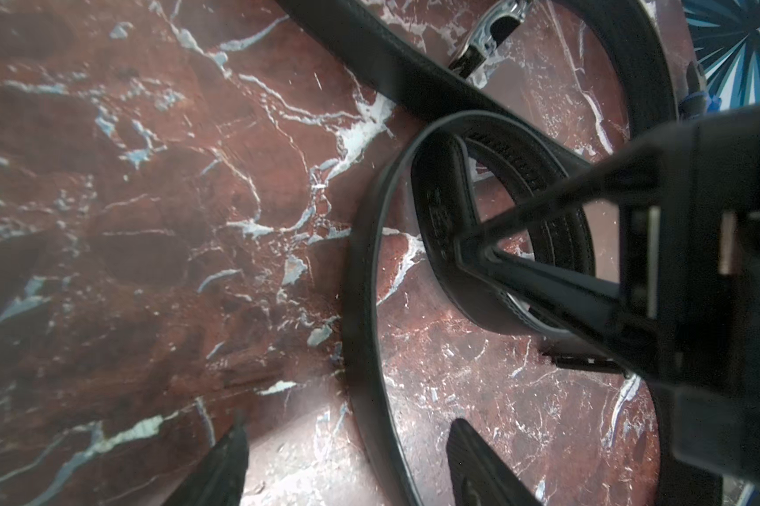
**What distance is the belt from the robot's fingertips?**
Around 6.1 inches.

